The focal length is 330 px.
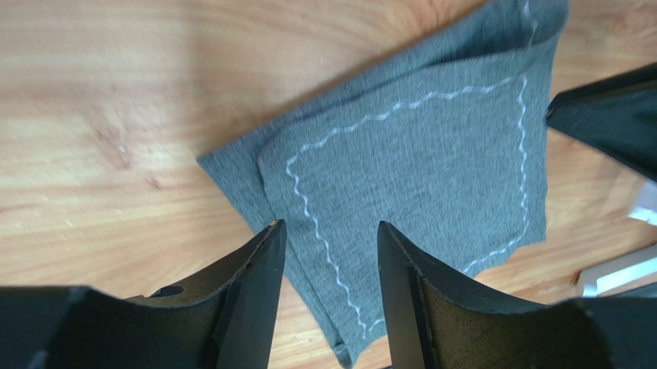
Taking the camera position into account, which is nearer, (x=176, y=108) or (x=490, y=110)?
(x=176, y=108)

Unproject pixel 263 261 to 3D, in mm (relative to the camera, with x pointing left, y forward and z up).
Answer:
(21, 99, -22)

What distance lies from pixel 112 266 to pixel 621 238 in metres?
0.563

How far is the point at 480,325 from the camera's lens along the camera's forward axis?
0.047 m

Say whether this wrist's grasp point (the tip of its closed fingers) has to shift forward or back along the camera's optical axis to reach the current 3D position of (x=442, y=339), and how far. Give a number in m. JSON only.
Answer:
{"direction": "back", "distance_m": 0.087}

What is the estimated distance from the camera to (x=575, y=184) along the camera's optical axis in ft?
1.125

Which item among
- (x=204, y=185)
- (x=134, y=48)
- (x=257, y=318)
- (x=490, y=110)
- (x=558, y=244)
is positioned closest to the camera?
(x=257, y=318)

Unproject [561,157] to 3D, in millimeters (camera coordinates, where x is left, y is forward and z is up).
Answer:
(-219, 316, 29)

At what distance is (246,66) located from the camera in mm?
186

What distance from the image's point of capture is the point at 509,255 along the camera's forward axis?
343 millimetres

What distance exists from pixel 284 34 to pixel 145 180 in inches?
4.61

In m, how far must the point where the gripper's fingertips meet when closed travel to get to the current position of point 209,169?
0.091

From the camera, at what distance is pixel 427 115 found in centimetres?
23.2

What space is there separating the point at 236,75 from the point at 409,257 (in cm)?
14.2

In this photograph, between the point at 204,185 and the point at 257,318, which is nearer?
the point at 257,318

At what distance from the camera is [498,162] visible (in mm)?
289

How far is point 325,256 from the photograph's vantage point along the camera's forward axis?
264mm

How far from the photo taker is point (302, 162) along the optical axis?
215mm

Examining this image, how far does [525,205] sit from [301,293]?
230 mm

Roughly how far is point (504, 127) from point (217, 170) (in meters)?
0.224

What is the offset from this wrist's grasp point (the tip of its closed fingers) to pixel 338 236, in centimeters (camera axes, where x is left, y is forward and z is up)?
(-0.5, 11.1, -1.9)

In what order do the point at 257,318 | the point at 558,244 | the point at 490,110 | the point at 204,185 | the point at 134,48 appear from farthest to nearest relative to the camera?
the point at 558,244
the point at 490,110
the point at 204,185
the point at 134,48
the point at 257,318

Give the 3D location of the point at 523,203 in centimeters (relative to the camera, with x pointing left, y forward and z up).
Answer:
(-18.4, 32.1, -1.6)

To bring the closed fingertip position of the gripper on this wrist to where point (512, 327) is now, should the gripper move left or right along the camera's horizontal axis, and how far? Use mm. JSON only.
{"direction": "right", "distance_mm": 24}

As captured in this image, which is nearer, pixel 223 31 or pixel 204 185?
pixel 223 31

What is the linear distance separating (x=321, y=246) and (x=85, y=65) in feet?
0.593

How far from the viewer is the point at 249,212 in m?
0.217
